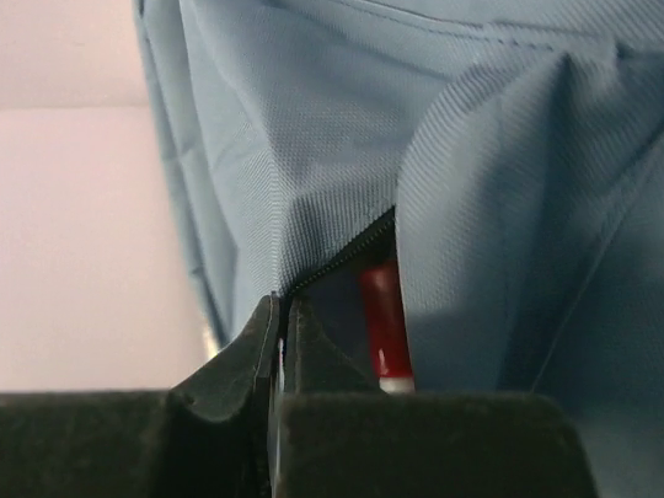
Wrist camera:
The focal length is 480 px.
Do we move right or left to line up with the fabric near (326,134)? right
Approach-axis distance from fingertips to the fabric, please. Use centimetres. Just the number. 3.8
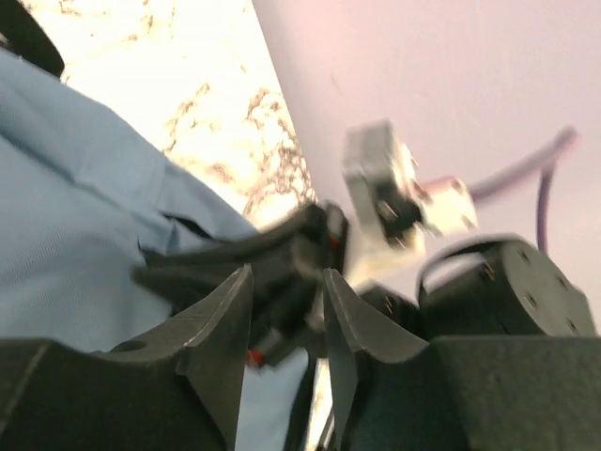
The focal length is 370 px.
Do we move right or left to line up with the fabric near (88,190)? left
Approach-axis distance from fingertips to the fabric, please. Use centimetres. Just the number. 9.0
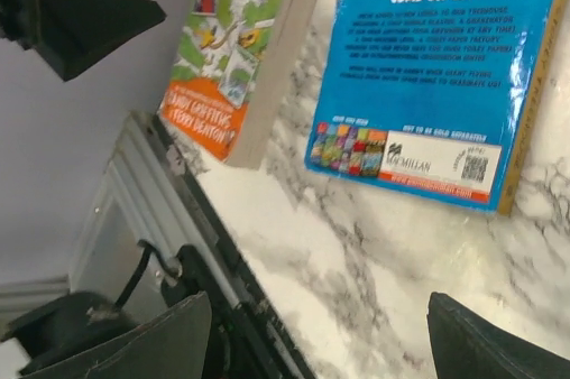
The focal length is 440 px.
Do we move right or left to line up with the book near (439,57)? right
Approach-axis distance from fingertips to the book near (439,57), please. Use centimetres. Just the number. 14.6
